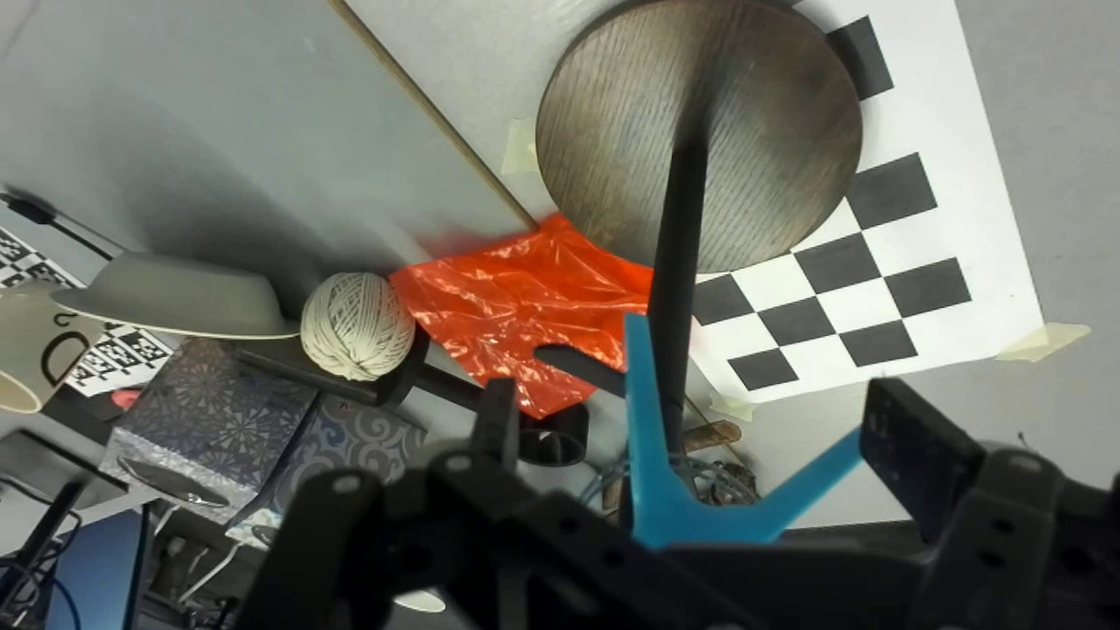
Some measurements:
width (the yarn ball) = 0.075 m
the yarn ball distance from lens = 0.437 m
the orange-red plastic sheet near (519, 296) distance from viewpoint = 0.427 m
